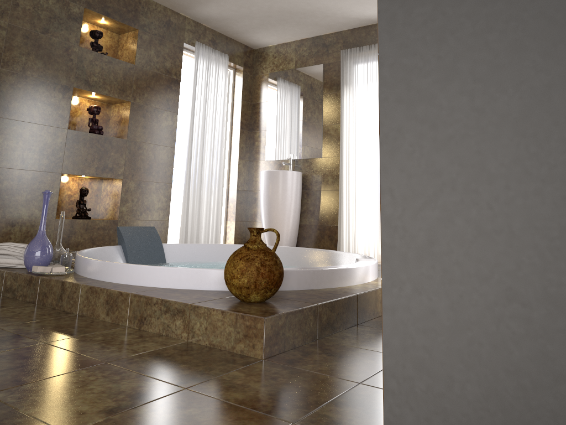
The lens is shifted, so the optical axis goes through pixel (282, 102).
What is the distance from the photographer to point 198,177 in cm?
499

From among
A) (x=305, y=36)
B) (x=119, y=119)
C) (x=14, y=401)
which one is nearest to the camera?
(x=14, y=401)

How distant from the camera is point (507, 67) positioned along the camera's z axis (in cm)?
68

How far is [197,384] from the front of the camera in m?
1.27

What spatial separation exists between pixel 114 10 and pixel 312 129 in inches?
94.7

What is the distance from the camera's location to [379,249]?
4587 mm

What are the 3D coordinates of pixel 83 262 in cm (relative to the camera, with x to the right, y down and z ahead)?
(-99, 79, 236)

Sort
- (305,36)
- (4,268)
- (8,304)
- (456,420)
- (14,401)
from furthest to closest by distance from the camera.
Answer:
(305,36) → (4,268) → (8,304) → (14,401) → (456,420)

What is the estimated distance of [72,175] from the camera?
4031mm

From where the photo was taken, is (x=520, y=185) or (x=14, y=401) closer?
(x=520, y=185)

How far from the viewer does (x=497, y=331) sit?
62cm

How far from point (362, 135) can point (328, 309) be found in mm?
3225

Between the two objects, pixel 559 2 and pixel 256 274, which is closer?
pixel 559 2

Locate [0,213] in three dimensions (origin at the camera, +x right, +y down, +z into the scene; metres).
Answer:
(-2.02, 0.79, 3.41)

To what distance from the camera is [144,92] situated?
4591 mm

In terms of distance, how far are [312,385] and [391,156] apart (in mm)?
868

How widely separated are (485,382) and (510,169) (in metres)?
0.28

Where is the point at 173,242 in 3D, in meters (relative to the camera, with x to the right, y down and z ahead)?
(-1.32, 1.68, 5.76)

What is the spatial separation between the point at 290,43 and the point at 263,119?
3.23 ft

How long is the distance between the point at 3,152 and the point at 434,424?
3.61m

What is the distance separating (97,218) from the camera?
14.3 ft

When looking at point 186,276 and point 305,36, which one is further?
point 305,36

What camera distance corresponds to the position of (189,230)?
4.80 metres
